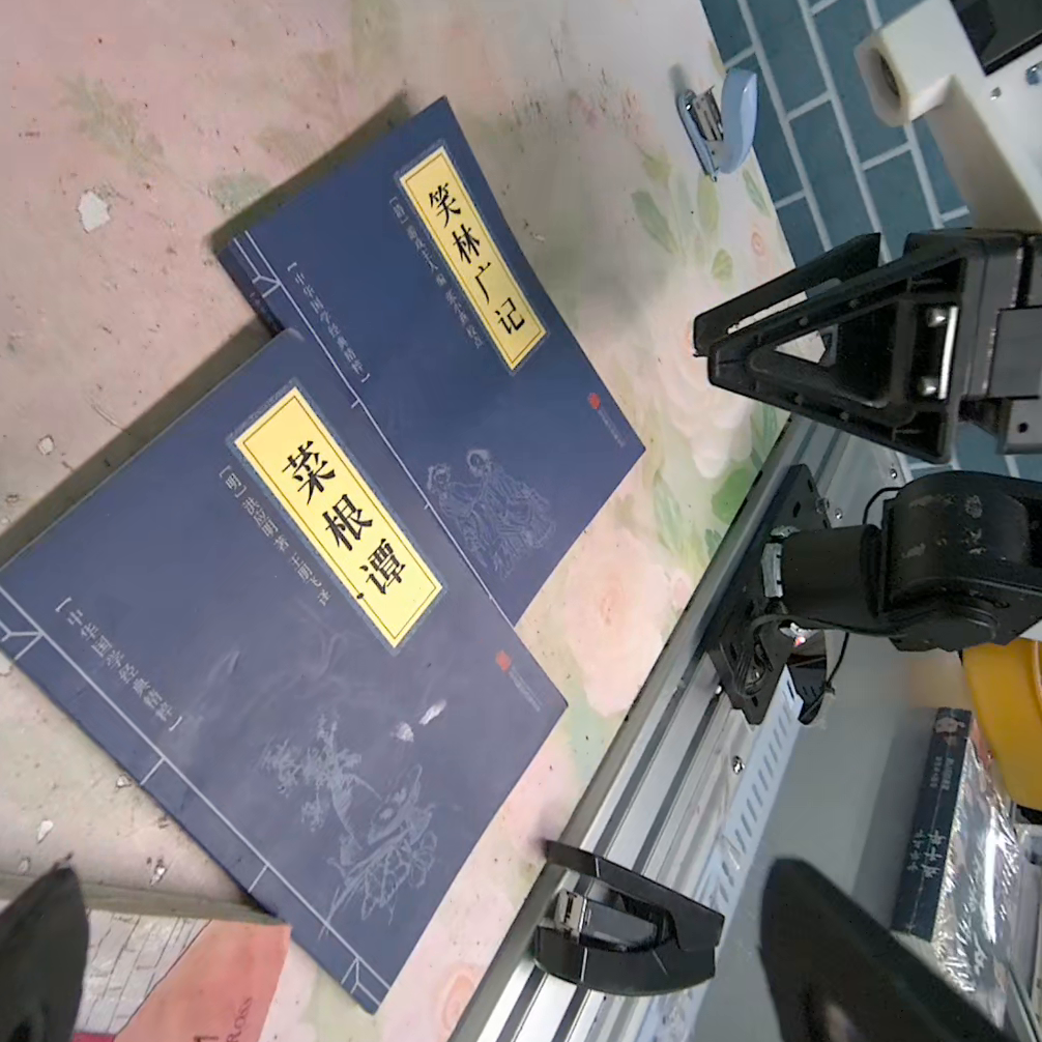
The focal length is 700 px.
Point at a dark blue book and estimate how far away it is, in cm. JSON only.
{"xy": [251, 617], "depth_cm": 22.7}
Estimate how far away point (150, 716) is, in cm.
20.4
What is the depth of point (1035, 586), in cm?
34.9
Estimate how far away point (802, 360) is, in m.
0.238
